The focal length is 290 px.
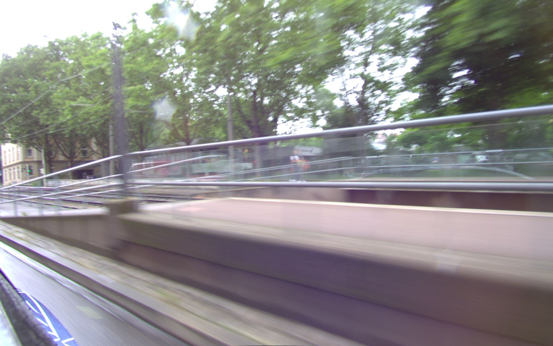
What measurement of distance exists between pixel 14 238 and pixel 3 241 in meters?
0.21

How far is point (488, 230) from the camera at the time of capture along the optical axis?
8.95 ft

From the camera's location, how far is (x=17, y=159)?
196 ft

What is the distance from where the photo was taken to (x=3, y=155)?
6653 cm

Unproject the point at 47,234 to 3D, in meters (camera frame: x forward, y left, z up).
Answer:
(6.28, 4.92, -1.33)

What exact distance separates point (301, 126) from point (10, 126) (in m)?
44.8

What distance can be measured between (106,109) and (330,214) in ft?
104

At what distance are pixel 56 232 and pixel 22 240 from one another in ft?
5.63

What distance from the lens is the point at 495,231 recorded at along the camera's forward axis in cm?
270

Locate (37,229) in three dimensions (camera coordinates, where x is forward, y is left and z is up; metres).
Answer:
(6.60, 5.38, -1.29)

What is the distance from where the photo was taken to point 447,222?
10.6 ft

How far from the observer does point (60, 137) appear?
43075 millimetres

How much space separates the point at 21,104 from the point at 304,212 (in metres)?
49.6

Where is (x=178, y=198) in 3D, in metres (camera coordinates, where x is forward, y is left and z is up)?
(3.56, 1.16, -0.32)

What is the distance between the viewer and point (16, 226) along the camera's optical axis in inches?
306

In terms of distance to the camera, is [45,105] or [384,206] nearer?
[384,206]

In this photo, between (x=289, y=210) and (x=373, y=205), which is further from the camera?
(x=373, y=205)

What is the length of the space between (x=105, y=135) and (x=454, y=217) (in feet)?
146

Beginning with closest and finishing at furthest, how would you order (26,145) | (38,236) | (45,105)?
(38,236) < (45,105) < (26,145)

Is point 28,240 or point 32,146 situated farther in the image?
point 32,146

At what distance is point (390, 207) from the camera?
10.9 m

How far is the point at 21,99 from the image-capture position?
1532 inches

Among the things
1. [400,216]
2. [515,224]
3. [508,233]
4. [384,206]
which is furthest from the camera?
[384,206]
